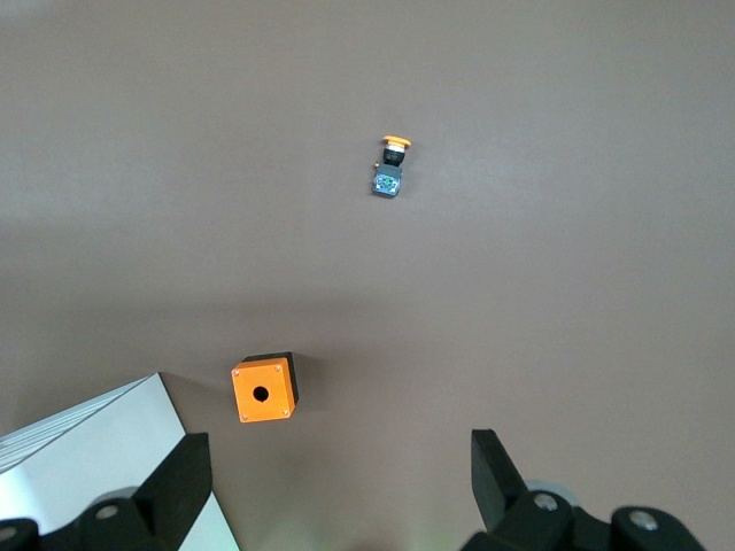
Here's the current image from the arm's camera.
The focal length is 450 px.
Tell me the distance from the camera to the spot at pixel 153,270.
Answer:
66.1 centimetres
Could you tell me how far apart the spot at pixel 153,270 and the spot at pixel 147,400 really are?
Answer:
18.8 centimetres
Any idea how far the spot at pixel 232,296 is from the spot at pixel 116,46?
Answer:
39.1 centimetres
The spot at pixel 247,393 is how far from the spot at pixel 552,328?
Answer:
44.2 centimetres
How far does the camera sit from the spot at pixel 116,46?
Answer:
62.5 centimetres
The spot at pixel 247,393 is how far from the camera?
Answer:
61.0 centimetres
